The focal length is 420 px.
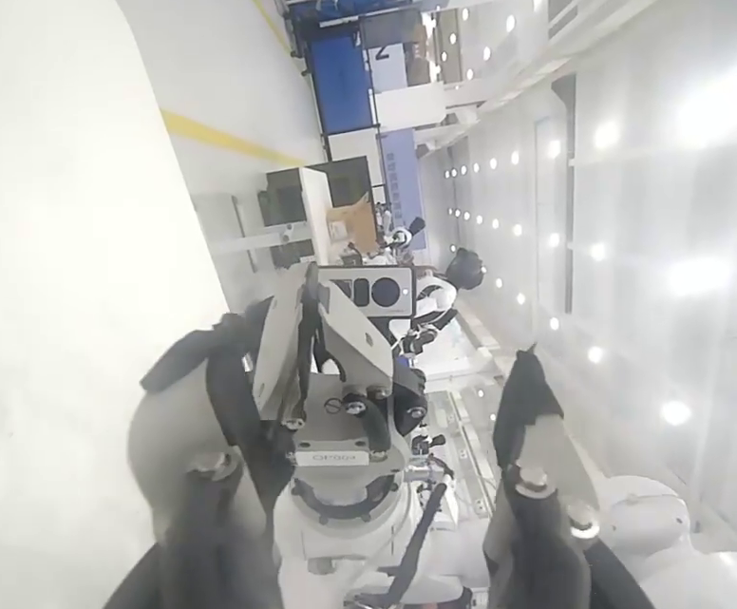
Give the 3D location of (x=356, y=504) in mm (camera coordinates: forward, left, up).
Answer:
(224, 6, -115)

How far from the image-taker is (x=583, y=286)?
5.578 m

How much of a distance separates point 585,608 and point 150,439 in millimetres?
91

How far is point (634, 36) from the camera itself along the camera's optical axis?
15.762ft

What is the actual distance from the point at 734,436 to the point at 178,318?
16.420 feet

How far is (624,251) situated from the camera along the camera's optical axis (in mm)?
4936

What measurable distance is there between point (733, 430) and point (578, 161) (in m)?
3.630

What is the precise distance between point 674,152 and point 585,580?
5.407 metres

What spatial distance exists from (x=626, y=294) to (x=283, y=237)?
4.413 m

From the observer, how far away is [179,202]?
657mm

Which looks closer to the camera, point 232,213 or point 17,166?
point 17,166

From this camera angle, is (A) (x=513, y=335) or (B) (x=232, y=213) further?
(A) (x=513, y=335)

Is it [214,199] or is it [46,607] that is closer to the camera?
[46,607]

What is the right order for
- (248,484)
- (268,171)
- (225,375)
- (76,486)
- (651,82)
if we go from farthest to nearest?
1. (651,82)
2. (268,171)
3. (76,486)
4. (225,375)
5. (248,484)

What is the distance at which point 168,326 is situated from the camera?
1.793 ft

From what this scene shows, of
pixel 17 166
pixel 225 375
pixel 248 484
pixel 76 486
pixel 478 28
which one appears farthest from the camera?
pixel 478 28

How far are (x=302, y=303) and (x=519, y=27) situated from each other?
23.913ft

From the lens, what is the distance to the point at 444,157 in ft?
23.605

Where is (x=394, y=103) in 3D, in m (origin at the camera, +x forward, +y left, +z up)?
(6.488, -0.405, 2.724)

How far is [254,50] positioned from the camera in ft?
13.701

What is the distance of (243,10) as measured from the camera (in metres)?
4.111

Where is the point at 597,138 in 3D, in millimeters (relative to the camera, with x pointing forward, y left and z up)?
(5323, -2772, 1913)

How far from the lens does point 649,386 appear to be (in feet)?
14.974
